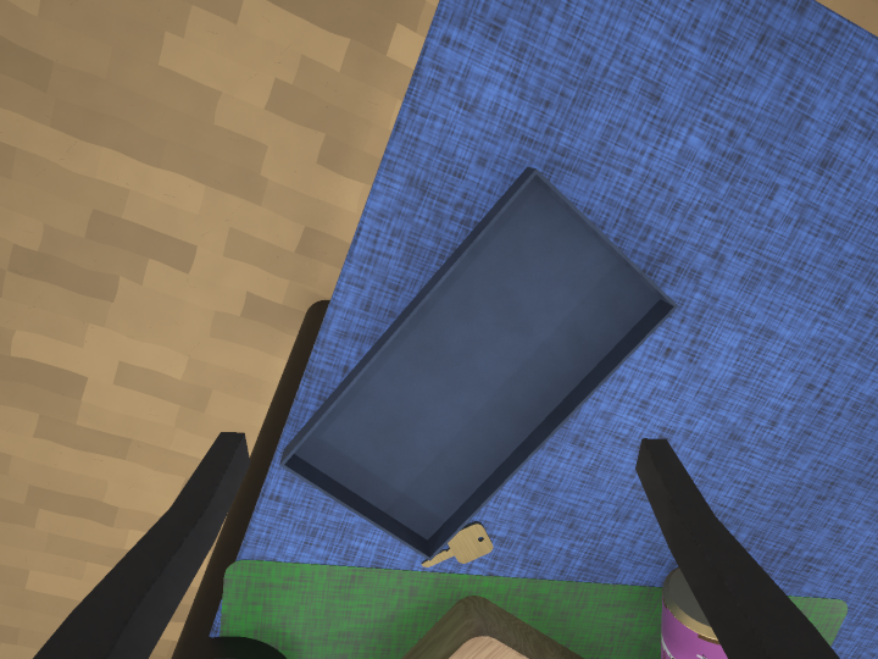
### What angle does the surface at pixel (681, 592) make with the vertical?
around 0°

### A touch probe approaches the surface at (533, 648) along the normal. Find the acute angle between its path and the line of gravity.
around 90°

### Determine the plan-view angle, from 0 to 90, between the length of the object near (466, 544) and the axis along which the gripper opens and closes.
around 25°

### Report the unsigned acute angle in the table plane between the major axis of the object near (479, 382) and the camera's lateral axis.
around 49°

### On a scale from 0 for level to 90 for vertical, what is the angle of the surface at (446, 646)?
around 90°

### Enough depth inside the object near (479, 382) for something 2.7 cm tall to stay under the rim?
nope

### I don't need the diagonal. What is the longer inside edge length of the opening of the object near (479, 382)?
around 21.2 cm

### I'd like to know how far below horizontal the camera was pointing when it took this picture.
around 70°

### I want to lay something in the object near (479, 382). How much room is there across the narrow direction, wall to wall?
around 11.1 cm

